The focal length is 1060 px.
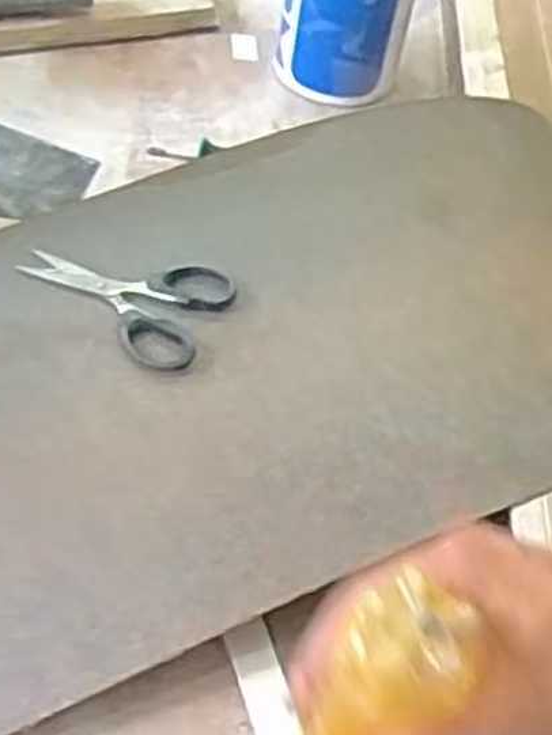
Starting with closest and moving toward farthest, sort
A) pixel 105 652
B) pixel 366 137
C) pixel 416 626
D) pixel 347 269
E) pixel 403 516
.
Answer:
pixel 416 626 < pixel 105 652 < pixel 403 516 < pixel 347 269 < pixel 366 137

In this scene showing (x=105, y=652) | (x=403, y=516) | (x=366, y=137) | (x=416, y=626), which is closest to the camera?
(x=416, y=626)

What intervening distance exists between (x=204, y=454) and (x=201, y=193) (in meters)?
0.179

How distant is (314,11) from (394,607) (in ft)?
1.736

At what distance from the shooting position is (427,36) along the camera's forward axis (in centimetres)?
90.6

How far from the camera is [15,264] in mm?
613

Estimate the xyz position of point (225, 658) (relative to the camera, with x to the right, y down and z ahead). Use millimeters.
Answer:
(-25, 140, 520)

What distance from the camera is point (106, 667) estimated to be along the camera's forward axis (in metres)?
0.485

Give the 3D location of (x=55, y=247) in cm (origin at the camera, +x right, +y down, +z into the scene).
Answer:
(-13.0, -7.0, 62.1)

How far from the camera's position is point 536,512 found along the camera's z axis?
1.840ft

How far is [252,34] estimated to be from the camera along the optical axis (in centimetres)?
85.6

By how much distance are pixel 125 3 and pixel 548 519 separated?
52.0 centimetres

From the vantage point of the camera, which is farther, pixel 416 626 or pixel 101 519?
pixel 101 519

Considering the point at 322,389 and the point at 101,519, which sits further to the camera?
the point at 322,389

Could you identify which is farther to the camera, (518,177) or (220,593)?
(518,177)

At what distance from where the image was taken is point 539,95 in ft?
4.883

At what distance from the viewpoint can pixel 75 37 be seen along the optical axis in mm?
799

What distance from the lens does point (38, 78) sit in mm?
771

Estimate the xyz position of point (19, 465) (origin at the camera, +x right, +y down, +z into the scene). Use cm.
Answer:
(-13.0, 5.0, 54.2)

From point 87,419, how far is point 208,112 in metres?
0.318

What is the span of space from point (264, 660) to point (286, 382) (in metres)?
0.147

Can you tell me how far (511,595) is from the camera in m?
0.374

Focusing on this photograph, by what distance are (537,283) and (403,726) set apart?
37.7 cm
